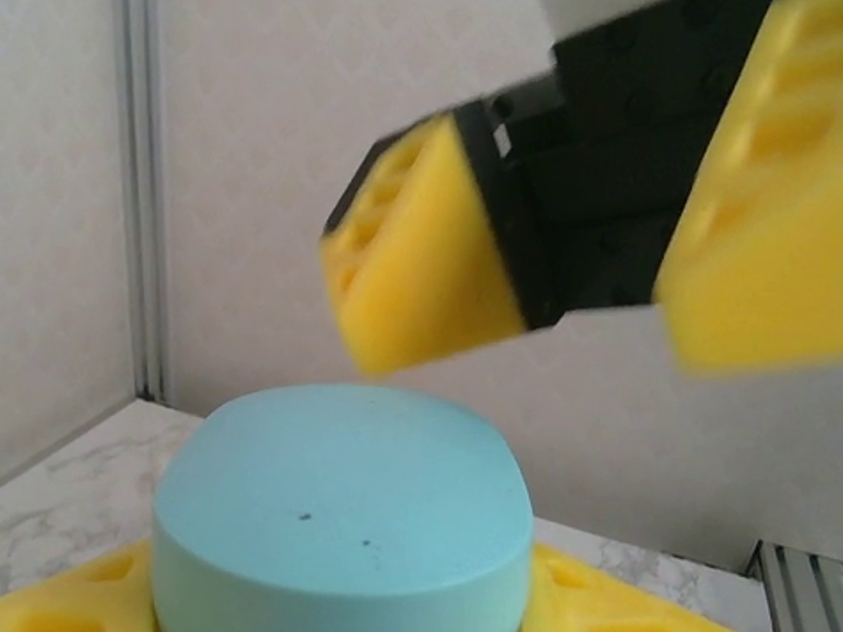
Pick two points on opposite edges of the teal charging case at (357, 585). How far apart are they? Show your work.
True size: about 3.5 cm
Endpoints: (153, 585), (527, 585)
Size in the image = 527 - 153 = 374 px
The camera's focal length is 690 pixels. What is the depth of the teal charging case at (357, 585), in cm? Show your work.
Depth = focal length * true size / size in the image = 690 * 3.5 / 374 = 6.5 cm
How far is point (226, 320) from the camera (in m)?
0.855
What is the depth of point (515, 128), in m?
0.183
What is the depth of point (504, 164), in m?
0.171
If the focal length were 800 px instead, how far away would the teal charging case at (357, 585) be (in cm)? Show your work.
Depth = focal length * true size / size in the image = 800 * 3.5 / 374 = 7.5 cm
